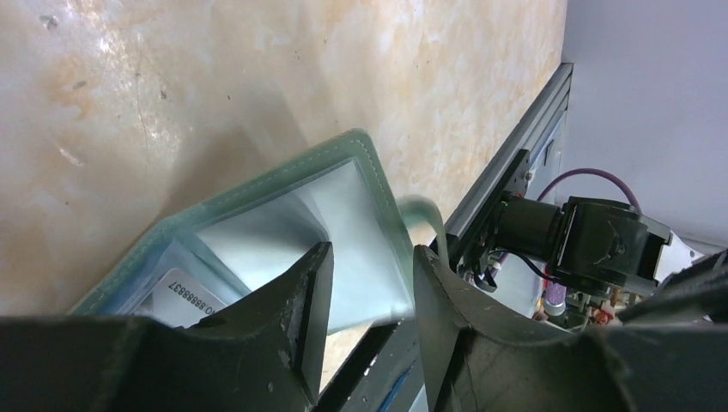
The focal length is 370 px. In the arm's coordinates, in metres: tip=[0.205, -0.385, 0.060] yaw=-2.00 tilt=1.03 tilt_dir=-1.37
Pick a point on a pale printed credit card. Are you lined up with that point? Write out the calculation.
Pale printed credit card: at (185, 296)
Spot straight below the gripper: (359, 250)
Gap right in the image ≈ -0.055 m
Gap up in the image ≈ -0.007 m
Image right, in the arm's axes = (cos(yaw), sin(yaw)) = (cos(-2.00), sin(-2.00)) = (-0.416, -0.909)
Image up, in the arm's axes = (-sin(yaw), cos(yaw)) = (0.909, -0.416)
Move = gap right × image right + gap up × image up = -0.055 × (-0.416, -0.909) + (-0.007) × (0.909, -0.416) = (0.017, 0.053) m
New position = tip + move = (0.205, -0.385) + (0.017, 0.053) = (0.222, -0.332) m
Length of the move = √(0.017² + 0.053²) = 0.056 m
Lined up (within 0.02 m)? 0.056 ≥ 0.02, so no
